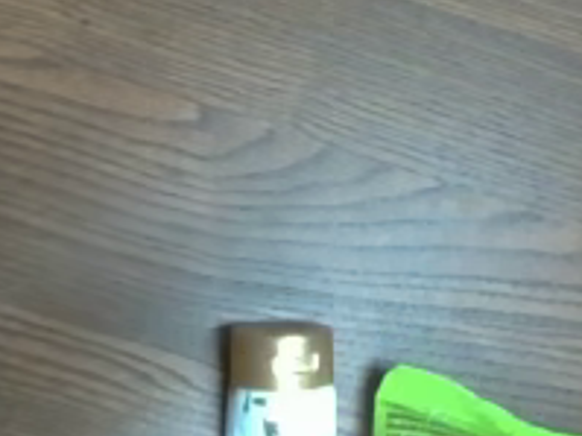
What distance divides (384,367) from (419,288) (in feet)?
0.143

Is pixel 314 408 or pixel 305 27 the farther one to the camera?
pixel 305 27

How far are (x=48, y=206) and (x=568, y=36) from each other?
29.0 cm

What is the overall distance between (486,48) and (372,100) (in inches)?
2.77

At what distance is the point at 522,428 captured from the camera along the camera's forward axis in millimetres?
471

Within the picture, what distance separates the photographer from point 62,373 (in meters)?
0.455

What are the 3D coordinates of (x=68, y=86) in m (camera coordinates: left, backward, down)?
(0.111, -0.467, -0.066)

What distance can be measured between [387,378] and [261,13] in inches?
7.64

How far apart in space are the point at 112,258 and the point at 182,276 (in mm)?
35

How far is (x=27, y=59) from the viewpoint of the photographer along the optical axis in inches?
18.25

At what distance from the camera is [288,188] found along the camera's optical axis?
48.2 centimetres

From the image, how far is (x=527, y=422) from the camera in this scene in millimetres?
476

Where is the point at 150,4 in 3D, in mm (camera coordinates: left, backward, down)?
(72, -478, -109)

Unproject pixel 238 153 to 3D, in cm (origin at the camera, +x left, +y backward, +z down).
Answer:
(2.7, -47.9, -3.3)

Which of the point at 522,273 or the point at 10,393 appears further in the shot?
the point at 522,273

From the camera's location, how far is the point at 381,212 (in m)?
0.490

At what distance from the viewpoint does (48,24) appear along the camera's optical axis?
0.467 m

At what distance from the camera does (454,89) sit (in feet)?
1.649

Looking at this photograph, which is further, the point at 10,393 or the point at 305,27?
the point at 305,27

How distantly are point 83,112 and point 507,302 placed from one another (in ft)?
0.775

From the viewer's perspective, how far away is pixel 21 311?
1.487 ft
